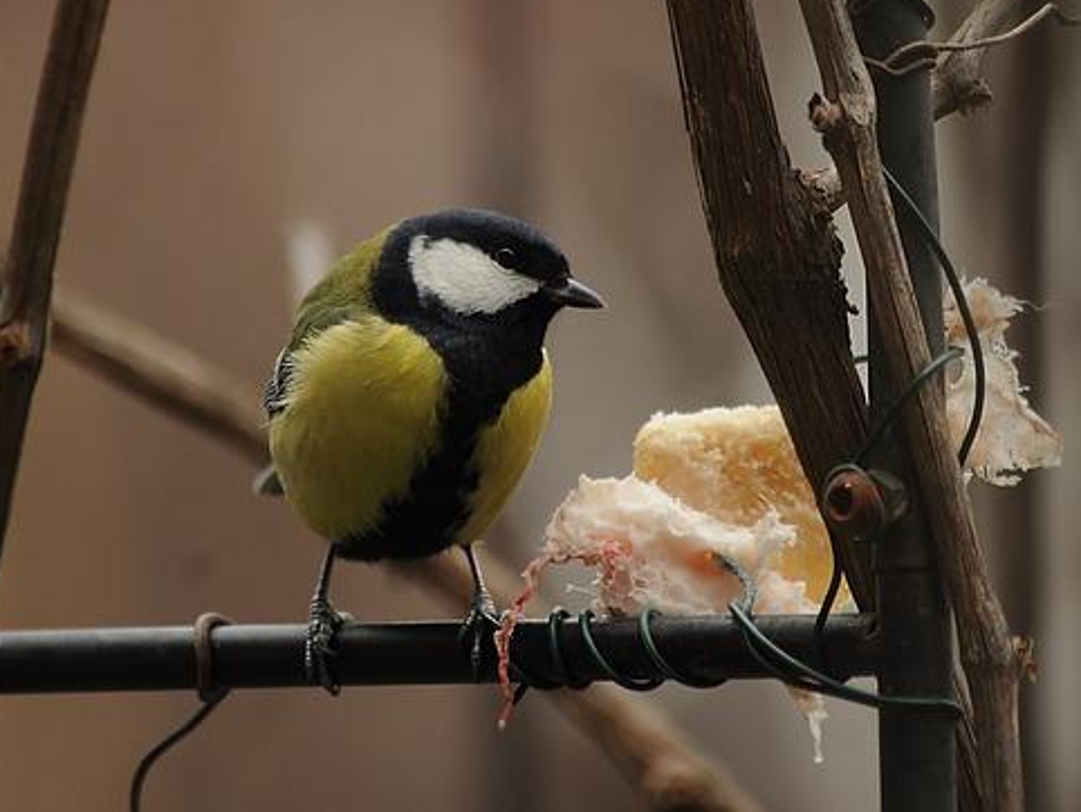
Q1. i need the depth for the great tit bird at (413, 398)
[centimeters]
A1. Estimated at 46.0 cm.

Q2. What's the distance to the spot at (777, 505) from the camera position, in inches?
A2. 15.7 in, roughly.

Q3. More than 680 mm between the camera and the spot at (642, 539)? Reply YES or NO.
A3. NO

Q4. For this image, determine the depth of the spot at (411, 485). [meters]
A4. I'd estimate 0.464 m.

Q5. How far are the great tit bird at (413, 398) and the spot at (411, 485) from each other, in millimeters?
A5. Best guess: 16 mm.

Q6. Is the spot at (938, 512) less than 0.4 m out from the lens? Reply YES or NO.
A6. YES

